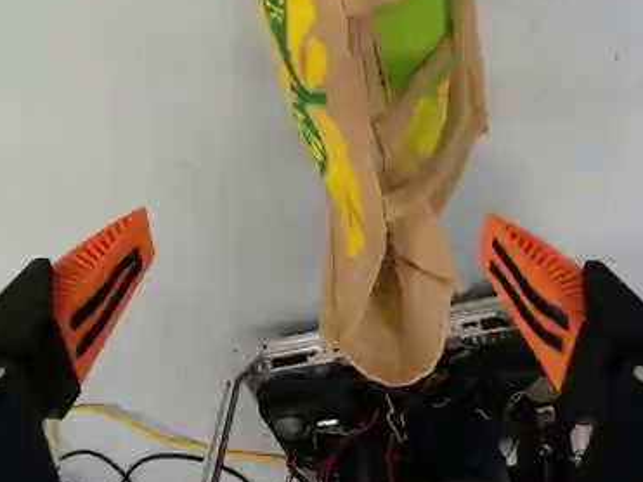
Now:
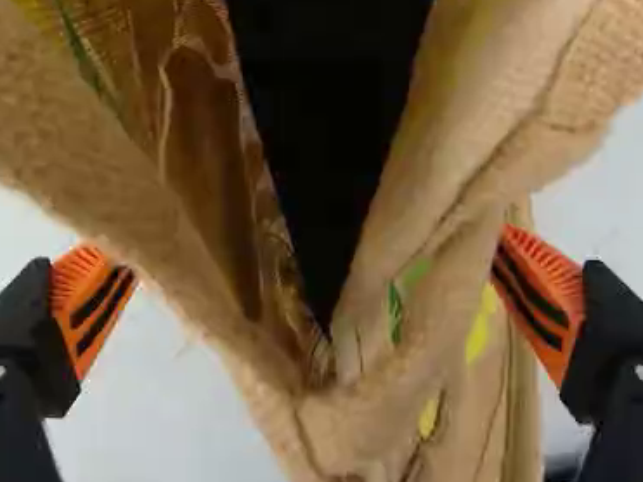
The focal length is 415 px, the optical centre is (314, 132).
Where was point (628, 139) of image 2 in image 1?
[554, 15]
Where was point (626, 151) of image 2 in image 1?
[553, 25]
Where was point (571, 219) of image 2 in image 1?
[512, 79]
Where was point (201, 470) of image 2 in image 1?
[231, 290]
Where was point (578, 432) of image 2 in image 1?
hidden
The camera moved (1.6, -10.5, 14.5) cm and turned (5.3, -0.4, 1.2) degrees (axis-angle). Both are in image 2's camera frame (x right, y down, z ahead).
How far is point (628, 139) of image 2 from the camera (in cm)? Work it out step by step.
Match in image 1: (554, 15)
Lens distortion: small
Without the rotation = (554, 15) rotated by (-5.3, 0.4, -1.2) degrees = (551, 50)
Shift in y = 50 − 139 = -89 px
Pixels from centre = 50 − 132 = -82 px
Depth = (focal length × move down − pixels from centre × move ahead) / shift = (415 × (-10.5) − (-82) × 14.5) / (-89) = (-4357.5 − (-1189)) / (-89) = -3168.5 / (-89) = 35.6 cm
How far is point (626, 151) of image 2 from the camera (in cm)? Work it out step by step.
Match in image 1: (553, 25)
Lens distortion: small
Without the rotation = (553, 25) rotated by (-5.3, 0.4, -1.2) degrees = (550, 60)
Shift in y = 60 − 151 = -91 px
Pixels from centre = 60 − 132 = -72 px
Depth = (focal length × move down − pixels from centre × move ahead) / shift = (415 × (-10.5) − (-72) × 14.5) / (-91) = (-4357.5 − (-1044)) / (-91) = -3313.5 / (-91) = 36.4 cm
